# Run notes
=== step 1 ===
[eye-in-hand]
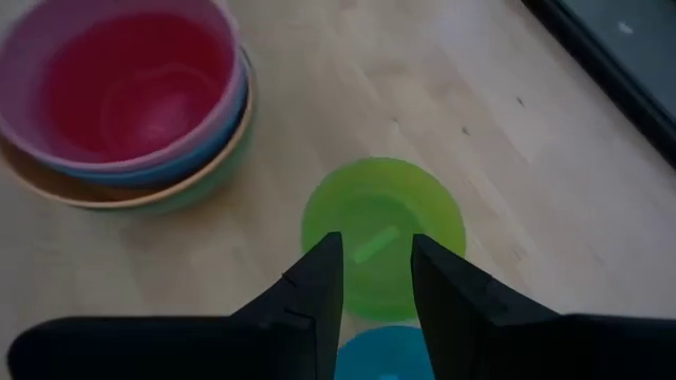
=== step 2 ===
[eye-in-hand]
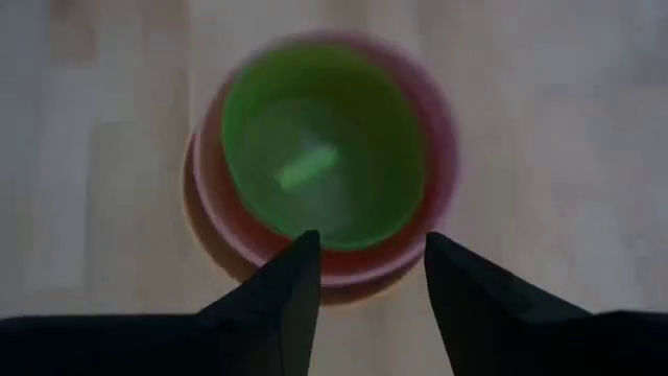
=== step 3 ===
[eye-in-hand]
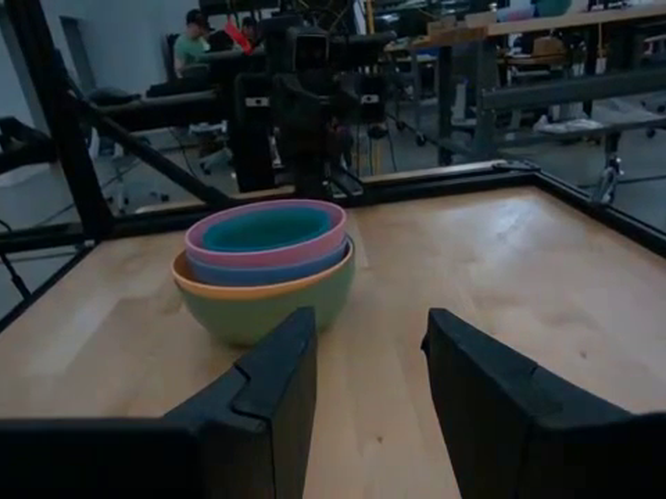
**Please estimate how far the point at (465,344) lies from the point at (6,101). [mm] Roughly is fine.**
about 6150 mm

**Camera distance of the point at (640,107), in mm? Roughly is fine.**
about 2878 mm

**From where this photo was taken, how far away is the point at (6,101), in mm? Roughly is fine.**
about 4798 mm

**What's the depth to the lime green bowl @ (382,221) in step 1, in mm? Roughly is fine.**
about 299 mm

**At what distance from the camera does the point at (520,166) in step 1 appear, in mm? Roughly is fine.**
about 326 mm

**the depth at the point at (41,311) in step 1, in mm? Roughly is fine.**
about 260 mm

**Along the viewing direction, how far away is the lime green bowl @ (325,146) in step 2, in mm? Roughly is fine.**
about 239 mm

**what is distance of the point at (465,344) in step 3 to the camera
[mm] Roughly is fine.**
about 84 mm

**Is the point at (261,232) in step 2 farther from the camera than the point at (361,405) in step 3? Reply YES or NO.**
NO

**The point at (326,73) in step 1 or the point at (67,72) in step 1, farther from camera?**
the point at (326,73) in step 1

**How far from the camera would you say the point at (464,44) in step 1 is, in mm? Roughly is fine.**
about 371 mm

